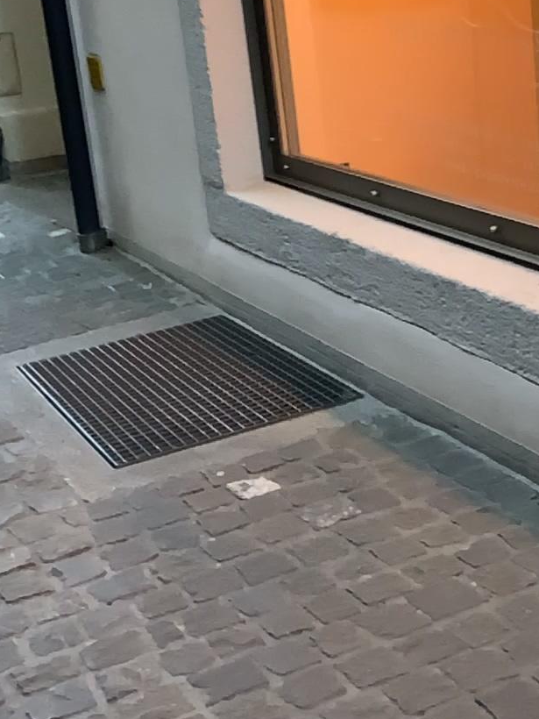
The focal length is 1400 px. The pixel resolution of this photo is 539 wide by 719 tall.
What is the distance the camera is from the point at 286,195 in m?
3.63

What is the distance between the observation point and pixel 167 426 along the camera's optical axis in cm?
339

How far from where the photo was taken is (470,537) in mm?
2633

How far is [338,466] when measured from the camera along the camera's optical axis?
9.98 ft

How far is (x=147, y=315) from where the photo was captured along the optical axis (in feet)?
14.1

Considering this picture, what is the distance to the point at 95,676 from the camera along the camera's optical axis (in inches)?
91.9

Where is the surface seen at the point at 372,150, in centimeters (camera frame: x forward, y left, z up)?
(408, -30, 61)

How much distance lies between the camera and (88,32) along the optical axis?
4.68 metres

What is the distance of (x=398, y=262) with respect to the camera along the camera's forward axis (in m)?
3.13

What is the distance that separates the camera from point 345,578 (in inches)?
100
